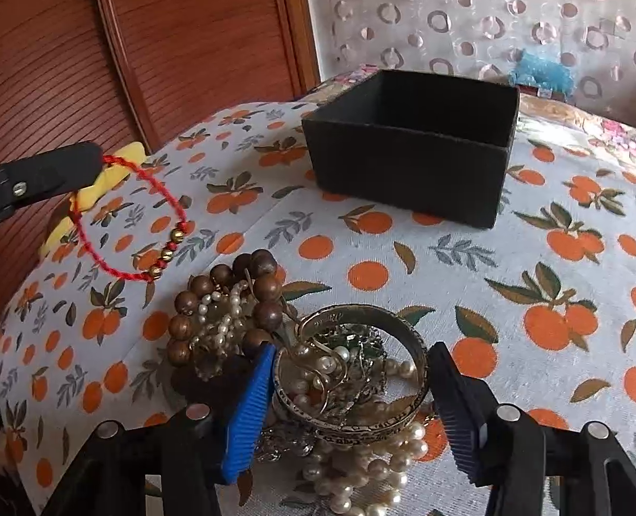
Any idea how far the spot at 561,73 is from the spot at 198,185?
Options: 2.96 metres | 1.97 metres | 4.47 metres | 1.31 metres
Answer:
1.97 metres
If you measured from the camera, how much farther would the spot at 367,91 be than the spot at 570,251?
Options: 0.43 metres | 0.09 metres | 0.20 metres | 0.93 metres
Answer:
0.09 metres
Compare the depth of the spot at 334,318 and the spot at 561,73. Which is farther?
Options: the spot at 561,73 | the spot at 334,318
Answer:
the spot at 561,73
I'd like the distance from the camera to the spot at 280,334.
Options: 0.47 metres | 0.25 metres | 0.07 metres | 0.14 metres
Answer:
0.14 metres
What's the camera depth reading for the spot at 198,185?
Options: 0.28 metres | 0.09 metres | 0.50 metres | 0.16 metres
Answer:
0.28 metres
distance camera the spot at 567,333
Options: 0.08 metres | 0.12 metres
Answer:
0.12 metres
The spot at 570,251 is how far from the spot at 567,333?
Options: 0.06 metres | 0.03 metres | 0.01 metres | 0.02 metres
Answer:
0.06 metres
